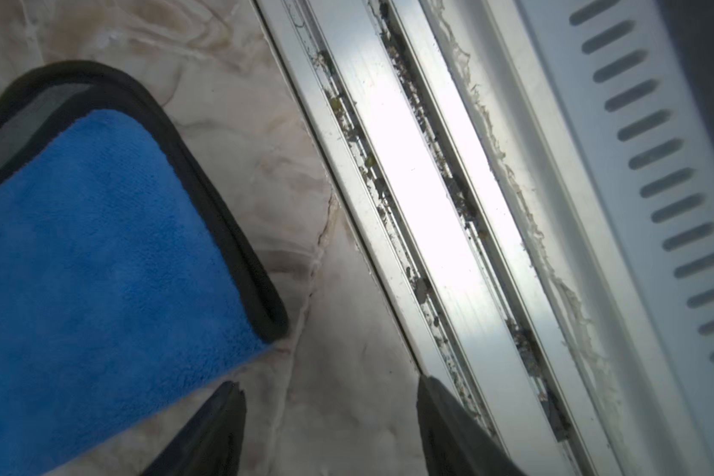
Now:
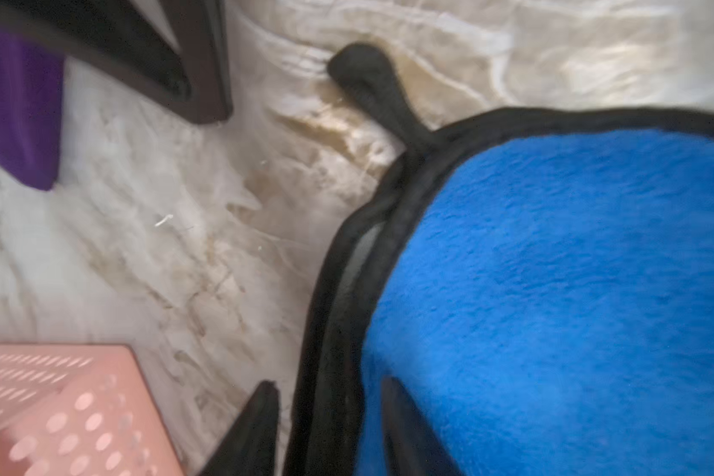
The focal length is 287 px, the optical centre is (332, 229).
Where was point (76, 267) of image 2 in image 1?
out of view
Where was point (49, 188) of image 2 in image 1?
out of view
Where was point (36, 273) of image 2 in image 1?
out of view
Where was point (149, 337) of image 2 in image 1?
out of view
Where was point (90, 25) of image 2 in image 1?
out of view
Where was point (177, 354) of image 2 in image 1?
out of view
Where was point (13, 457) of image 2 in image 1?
out of view
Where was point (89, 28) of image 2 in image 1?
out of view
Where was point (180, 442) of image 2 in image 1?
out of view
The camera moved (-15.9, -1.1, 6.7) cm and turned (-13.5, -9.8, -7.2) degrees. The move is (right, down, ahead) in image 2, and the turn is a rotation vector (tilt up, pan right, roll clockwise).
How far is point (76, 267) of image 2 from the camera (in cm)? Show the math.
In image 1: out of view, so can't triangulate
Estimated depth ≈ 19.7 cm
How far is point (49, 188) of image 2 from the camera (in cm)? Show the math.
In image 1: out of view, so can't triangulate
Estimated depth ≈ 17.9 cm
